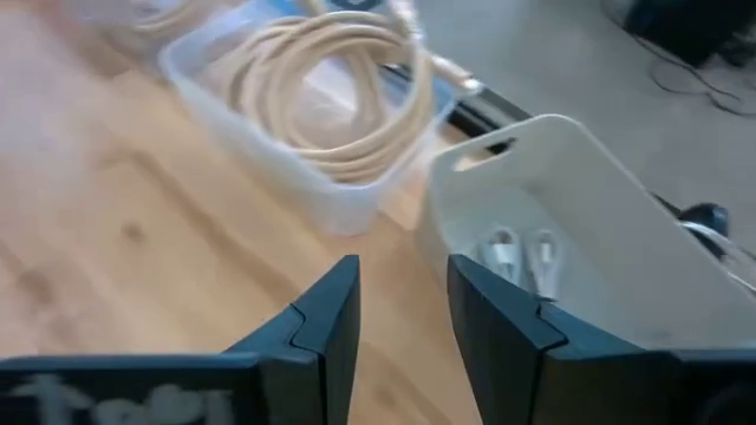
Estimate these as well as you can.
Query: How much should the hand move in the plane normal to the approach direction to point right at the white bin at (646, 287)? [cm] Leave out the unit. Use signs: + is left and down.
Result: -19.4, 10.0
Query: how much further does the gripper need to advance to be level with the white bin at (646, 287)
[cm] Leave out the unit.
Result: 15.3
